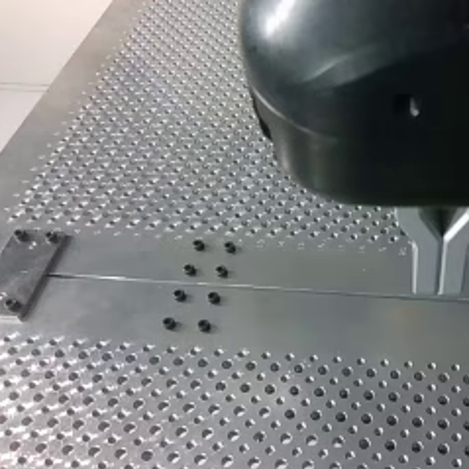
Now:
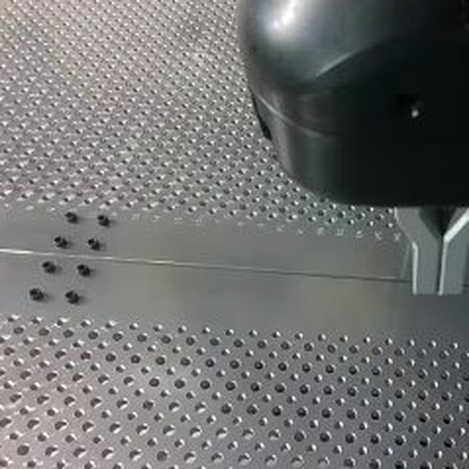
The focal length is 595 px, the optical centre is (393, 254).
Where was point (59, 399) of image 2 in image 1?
[197, 431]
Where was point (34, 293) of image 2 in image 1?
[167, 322]
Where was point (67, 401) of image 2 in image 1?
[205, 433]
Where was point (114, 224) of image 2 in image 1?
[241, 251]
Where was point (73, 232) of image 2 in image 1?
[201, 260]
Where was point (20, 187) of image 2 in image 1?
[148, 216]
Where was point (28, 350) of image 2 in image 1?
[164, 380]
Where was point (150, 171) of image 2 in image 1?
[271, 197]
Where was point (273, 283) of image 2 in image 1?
[401, 309]
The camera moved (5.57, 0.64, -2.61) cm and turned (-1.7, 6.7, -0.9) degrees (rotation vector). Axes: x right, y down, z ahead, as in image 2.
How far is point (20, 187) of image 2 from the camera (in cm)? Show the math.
Same point in image 1: (148, 216)
Lens distortion: small
Corrected for the turn = (148, 216) rotated by (1.7, -6.7, 0.9) degrees = (62, 191)
Disparity in x = 62 - 20 = 42 px
Pixels from centre = 62 - 393 = -331 px
Depth = (focal length × move right - pixels from centre × move ahead) / disparity = (595 × 5.57 - (-331) × (-2.61)) / 42 = (3314.15 - 863.91) / 42 = 2450.24 / 42 = 58.3 cm
